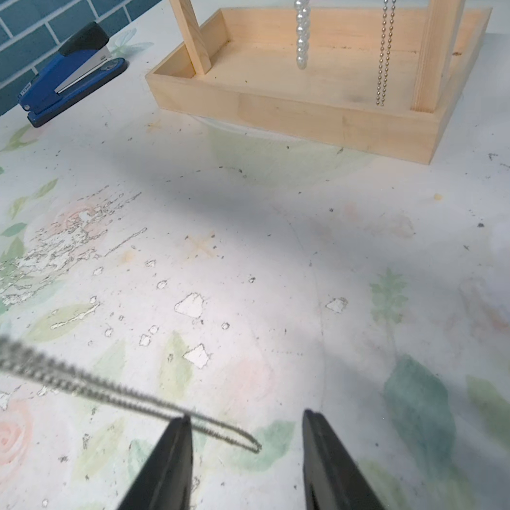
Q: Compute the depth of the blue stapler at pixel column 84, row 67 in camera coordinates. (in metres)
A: About 0.458m
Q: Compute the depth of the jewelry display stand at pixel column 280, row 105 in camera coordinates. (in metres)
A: About 0.296m
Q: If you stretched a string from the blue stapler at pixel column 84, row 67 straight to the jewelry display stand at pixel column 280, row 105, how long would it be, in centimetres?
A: About 32.3cm
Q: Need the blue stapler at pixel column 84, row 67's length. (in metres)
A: About 0.140m
